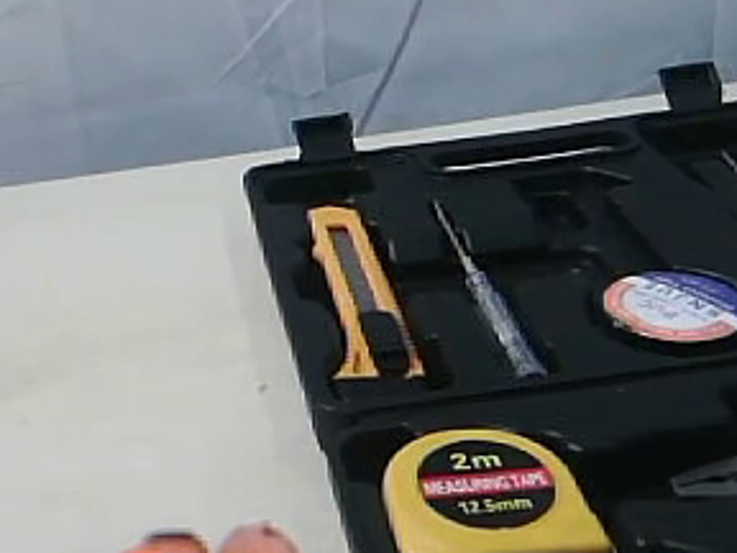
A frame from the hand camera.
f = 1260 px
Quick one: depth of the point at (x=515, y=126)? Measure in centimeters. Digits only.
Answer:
74.9
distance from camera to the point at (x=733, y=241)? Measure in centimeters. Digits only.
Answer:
58.3
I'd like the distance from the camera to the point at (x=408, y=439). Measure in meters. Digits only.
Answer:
0.442
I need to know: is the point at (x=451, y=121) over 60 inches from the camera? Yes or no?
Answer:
No
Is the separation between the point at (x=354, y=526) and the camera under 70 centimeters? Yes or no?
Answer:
Yes
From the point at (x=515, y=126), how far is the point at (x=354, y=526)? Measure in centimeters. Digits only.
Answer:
39.6
